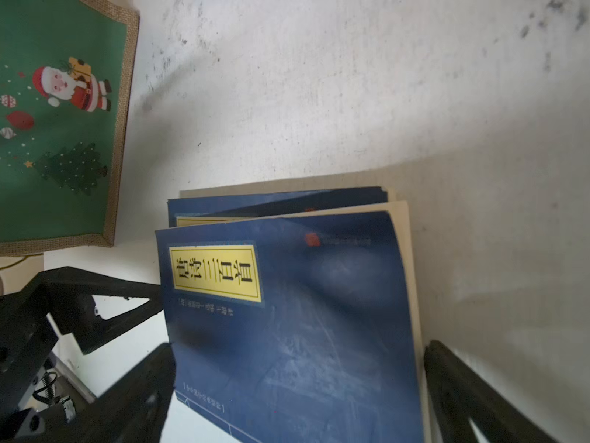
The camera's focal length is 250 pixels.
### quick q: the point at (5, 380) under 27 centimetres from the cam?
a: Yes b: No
a: Yes

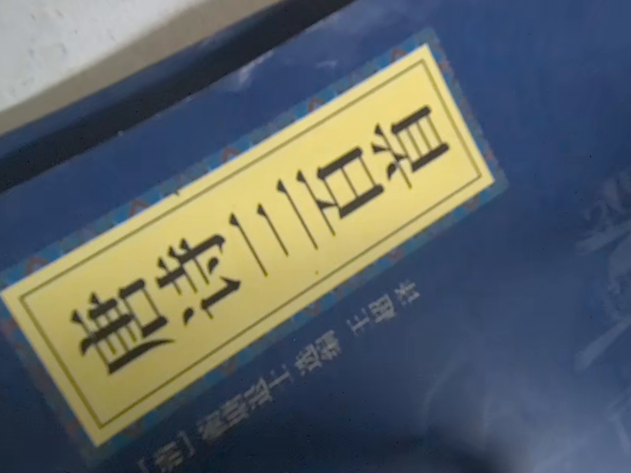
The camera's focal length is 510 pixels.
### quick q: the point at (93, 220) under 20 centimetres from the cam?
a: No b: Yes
b: Yes

